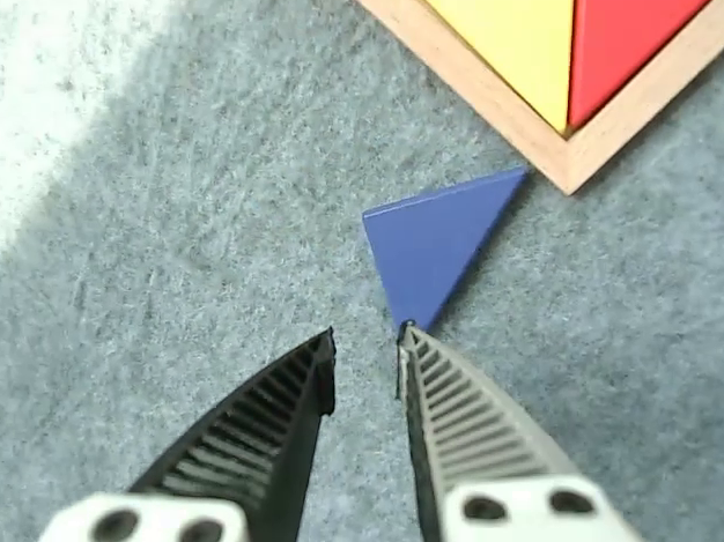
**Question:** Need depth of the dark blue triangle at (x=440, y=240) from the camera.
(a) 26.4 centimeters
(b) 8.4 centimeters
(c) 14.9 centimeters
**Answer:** c

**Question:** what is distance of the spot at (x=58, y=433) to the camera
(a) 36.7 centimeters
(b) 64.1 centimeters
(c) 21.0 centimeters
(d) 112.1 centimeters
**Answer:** c

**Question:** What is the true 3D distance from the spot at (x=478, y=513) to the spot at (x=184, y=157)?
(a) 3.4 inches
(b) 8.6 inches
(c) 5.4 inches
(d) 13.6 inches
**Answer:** c

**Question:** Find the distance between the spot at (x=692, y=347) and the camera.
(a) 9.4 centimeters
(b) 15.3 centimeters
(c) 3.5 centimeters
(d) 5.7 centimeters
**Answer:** b

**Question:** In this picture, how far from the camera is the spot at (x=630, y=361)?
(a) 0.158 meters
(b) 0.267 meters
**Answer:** a

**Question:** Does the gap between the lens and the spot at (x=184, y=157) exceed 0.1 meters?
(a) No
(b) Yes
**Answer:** b

